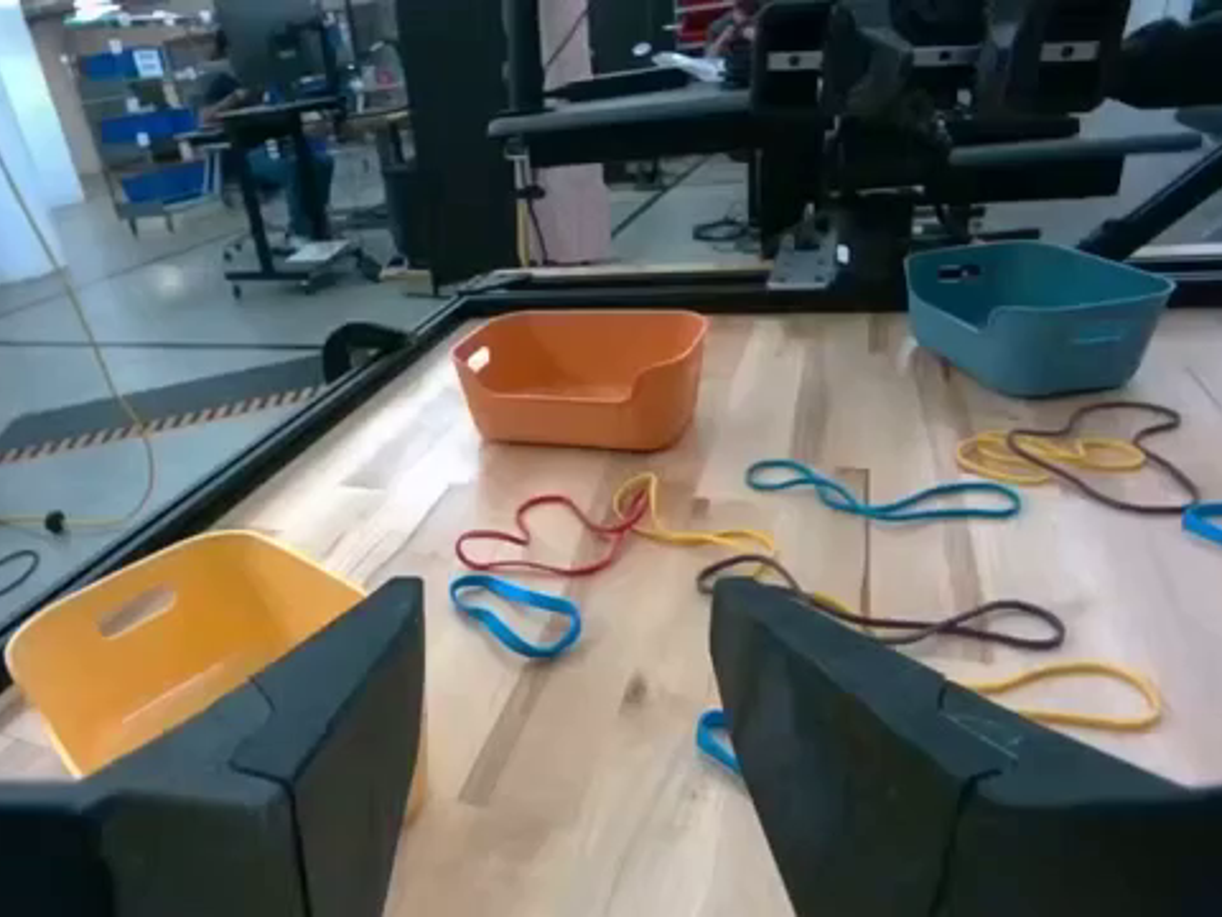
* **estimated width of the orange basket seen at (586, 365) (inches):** 6
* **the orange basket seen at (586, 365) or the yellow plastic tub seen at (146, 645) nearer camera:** yellow plastic tub
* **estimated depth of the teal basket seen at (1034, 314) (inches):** 18
